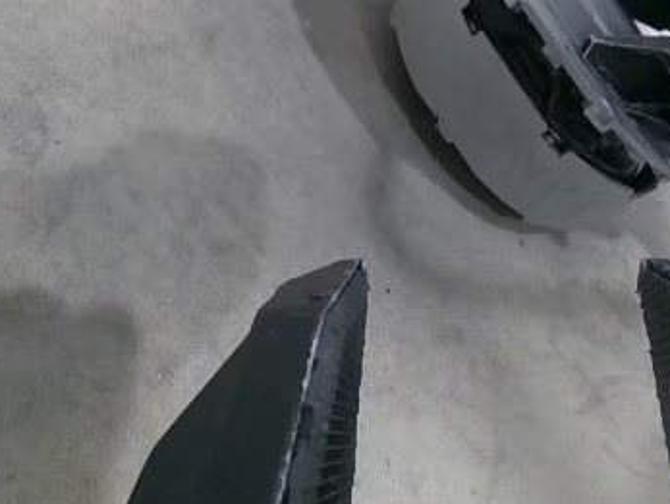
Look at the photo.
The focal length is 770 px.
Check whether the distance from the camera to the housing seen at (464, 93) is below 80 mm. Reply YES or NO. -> NO
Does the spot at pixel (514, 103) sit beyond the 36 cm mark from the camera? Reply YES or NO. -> NO
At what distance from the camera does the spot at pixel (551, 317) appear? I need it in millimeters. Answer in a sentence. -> The camera is separated from the spot at pixel (551, 317) by 173 mm.
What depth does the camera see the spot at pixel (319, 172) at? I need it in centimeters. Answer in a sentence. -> The estimated depth of the spot at pixel (319, 172) from the camera is 14.8 cm.
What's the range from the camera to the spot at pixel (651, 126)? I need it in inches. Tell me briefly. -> The depth of the spot at pixel (651, 126) is 6.6 in.
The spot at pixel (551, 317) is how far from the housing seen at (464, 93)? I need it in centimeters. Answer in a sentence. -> As the crow flies, the housing seen at (464, 93) to the spot at pixel (551, 317) is 5.5 cm.
